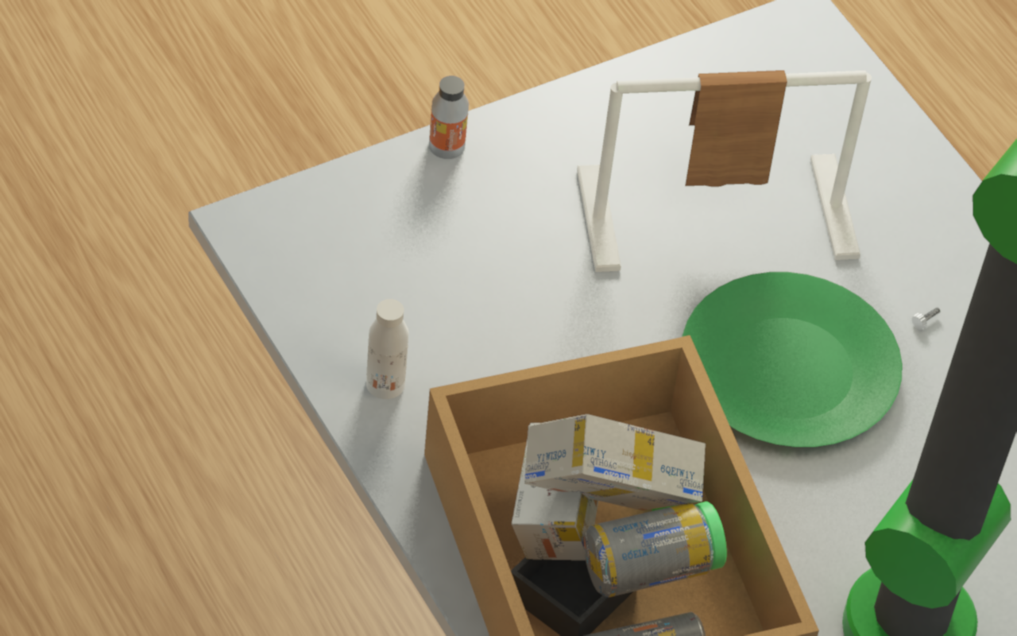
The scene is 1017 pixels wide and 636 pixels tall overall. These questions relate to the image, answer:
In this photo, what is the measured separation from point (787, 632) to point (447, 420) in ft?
1.426

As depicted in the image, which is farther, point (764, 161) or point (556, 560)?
point (764, 161)

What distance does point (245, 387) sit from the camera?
430.1 cm

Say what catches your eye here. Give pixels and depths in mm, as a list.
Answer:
- box [614, 463]: 3139 mm
- plate [796, 358]: 3514 mm

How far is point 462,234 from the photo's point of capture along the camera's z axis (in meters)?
3.601

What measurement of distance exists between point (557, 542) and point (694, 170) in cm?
55.7

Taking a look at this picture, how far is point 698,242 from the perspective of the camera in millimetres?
3619

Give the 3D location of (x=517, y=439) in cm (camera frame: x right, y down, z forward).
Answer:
(1.0, 13.5, 340.3)

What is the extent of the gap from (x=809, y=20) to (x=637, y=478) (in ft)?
3.044

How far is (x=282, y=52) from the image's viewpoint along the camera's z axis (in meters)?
4.715

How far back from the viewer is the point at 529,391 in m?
3.339

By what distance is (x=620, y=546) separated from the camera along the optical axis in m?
3.160

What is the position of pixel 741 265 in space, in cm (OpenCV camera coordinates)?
(27.5, -6.1, 360.1)

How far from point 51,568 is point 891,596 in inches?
52.98

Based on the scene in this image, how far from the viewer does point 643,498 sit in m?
3.216

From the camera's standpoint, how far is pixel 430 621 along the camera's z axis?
13.375 feet

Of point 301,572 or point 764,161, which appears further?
point 301,572

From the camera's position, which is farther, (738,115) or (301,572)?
(301,572)
